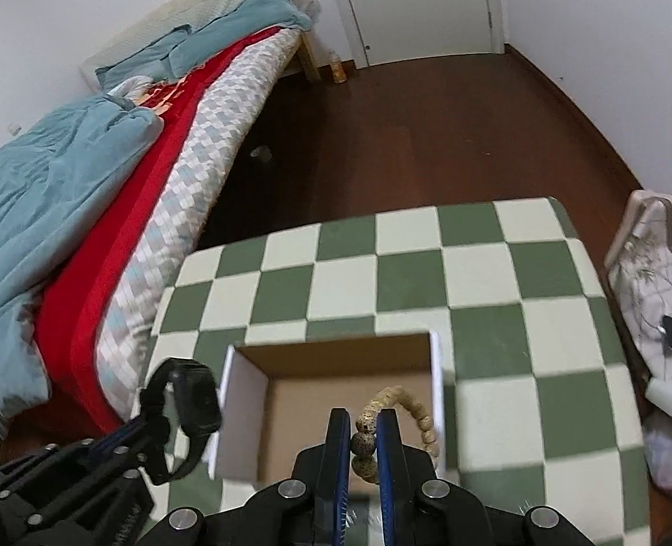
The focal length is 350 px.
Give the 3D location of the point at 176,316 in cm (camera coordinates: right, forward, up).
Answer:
(-22.4, 45.8, -5.3)

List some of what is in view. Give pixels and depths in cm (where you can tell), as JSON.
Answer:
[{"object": "watch", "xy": [190, 398], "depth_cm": 16.0}, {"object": "box", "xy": [240, 392], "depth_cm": 30.2}, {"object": "bead bracelet", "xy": [398, 415]}]

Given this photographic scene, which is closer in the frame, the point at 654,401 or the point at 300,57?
the point at 654,401

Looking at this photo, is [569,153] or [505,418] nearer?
[505,418]

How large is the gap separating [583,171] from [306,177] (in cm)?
103.6

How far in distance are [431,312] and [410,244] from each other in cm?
9.6

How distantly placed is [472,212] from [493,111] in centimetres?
124.4

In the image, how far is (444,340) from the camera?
32.4 cm

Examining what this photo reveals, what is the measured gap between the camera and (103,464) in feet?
0.407

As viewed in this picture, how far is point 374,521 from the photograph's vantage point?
0.241m

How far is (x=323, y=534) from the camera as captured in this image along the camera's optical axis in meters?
0.060

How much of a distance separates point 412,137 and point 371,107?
1.277 ft

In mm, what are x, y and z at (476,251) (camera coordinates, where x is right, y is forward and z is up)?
(156, 376, 27)

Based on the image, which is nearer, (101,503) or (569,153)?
(101,503)

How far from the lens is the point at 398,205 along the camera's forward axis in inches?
43.53

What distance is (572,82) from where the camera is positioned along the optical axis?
1.100 meters

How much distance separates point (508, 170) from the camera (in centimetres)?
108.6

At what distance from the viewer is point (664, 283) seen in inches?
19.38
